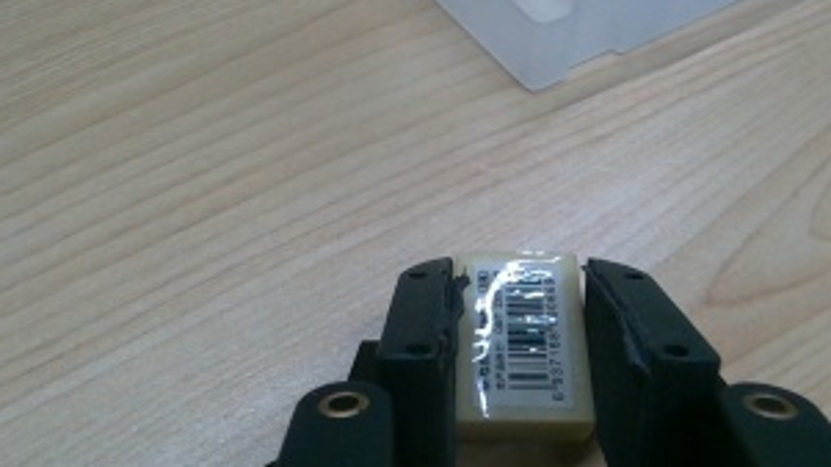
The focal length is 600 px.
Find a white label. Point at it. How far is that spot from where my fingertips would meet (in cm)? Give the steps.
Where the fingertips would meet: pixel (512, 316), depth ≈ 11.4 cm
White label: pixel (520, 305), depth ≈ 9.7 cm
Forward = object depth − fingertip depth = 9.7 − 11.4 = -1.7 cm
Right of the fingertips ≈ 0.0 cm
Down from the fingertips ≈ -0.3 cm
Total distance = √(forward² + right² + down²) = √((-1.7)² + 0.0² + (-0.3)²) = 1.7 cm
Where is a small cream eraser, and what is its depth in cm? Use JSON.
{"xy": [523, 371], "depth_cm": 9.0}
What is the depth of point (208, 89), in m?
0.153
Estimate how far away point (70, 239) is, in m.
0.129
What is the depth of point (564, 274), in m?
0.101
